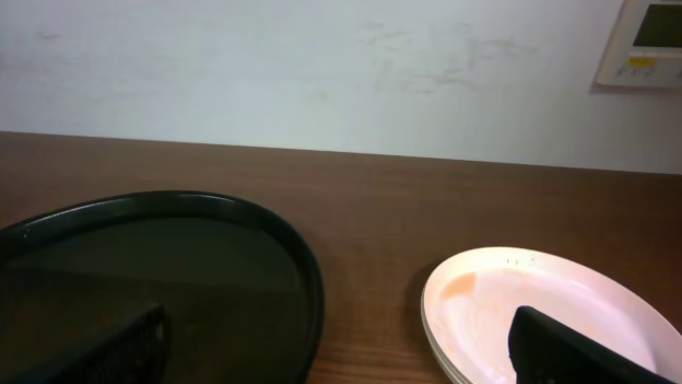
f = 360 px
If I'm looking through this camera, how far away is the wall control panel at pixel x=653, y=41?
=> About 51.0 cm
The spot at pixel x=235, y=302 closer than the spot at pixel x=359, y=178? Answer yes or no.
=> Yes
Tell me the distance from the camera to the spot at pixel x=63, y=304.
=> About 30.8 cm
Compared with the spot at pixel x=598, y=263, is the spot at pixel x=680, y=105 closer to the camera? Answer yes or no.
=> No
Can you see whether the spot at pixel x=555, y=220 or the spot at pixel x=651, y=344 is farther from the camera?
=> The spot at pixel x=555, y=220
